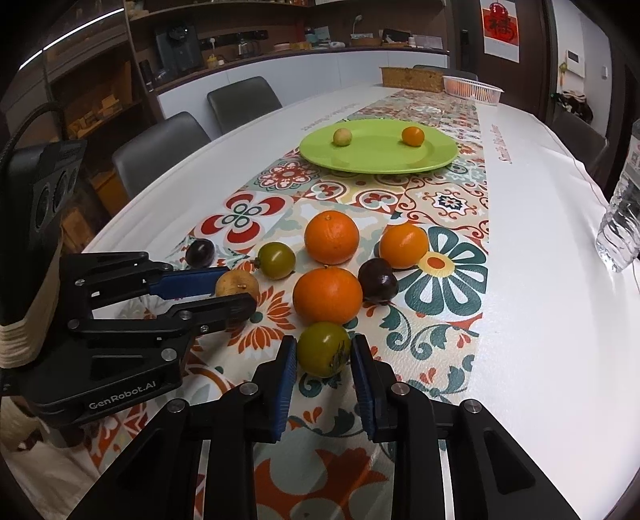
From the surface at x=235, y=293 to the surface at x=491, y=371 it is 162 mm.
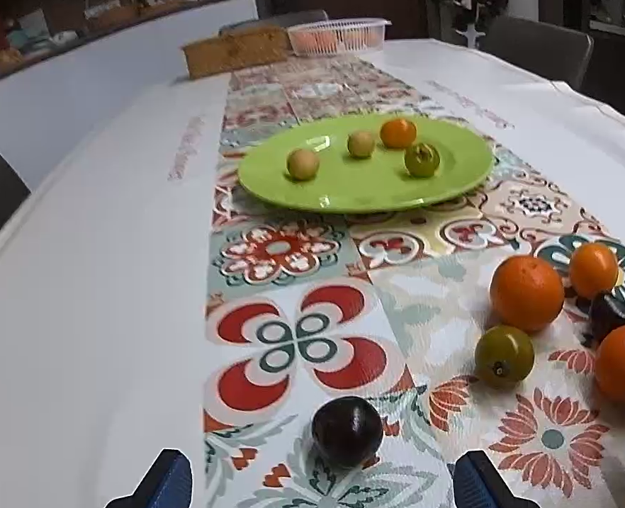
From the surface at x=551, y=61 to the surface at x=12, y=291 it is 907 mm.
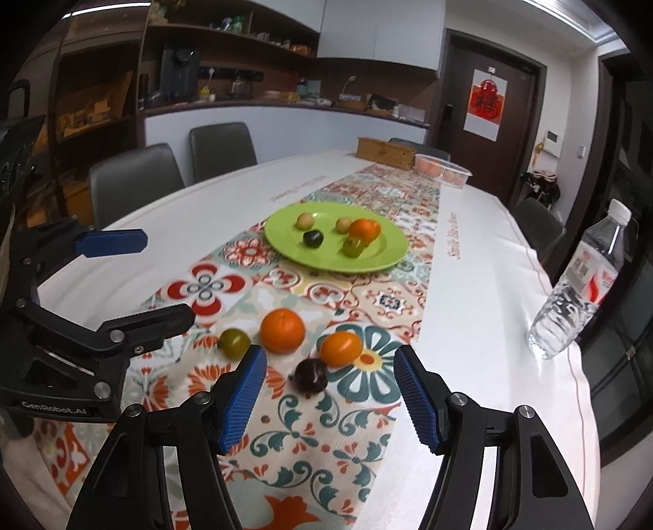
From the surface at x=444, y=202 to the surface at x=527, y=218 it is 314 mm.
